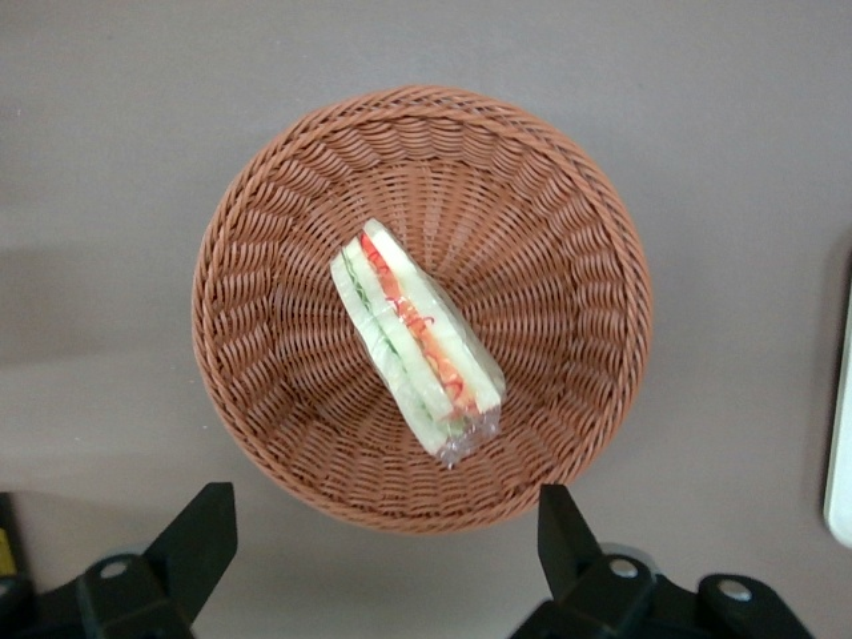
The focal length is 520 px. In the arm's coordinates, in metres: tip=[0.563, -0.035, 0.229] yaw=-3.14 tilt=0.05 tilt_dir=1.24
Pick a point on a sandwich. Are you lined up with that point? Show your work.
Sandwich: at (414, 334)
Going straight down, the gripper lands at: (408, 379)
Offset right in the image ≈ 0.003 m
Offset up in the image ≈ 0.020 m
Image right, in the arm's axes = (cos(yaw), sin(yaw)) = (cos(-3.14), sin(-3.14)) = (-1.000, -0.002)
Image up, in the arm's axes = (-sin(yaw), cos(yaw)) = (0.002, -1.000)
Move = offset right × image right + offset up × image up = 0.003 × (-1.000, -0.002) + 0.020 × (0.002, -1.000) = (-0.003, -0.020) m
New position = tip + move = (0.563, -0.035) + (-0.003, -0.020) = (0.560, -0.055) m
Length of the move = √((-0.003)² + (-0.020)²) = 0.02022 m
Lined up (within 0.02 m)? 0.02022 ≥ 0.02, so no
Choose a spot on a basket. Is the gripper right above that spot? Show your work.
Basket: at (280, 398)
Going straight down, the gripper lands at: (408, 379)
Offset right in the image ≈ -0.099 m
Offset up in the image ≈ -0.045 m
Image right, in the arm's axes = (cos(yaw), sin(yaw)) = (cos(-3.14), sin(-3.14)) = (-1.000, -0.002)
Image up, in the arm's axes = (-sin(yaw), cos(yaw)) = (0.002, -1.000)
Move = offset right × image right + offset up × image up = -0.099 × (-1.000, -0.002) + (-0.045) × (0.002, -1.000) = (0.099, 0.045) m
New position = tip + move = (0.563, -0.035) + (0.099, 0.045) = (0.662, 0.010) m
Length of the move = √(0.099² + 0.045²) = 0.109 m
Lined up (within 0.02 m)? 0.109 ≥ 0.02, so no
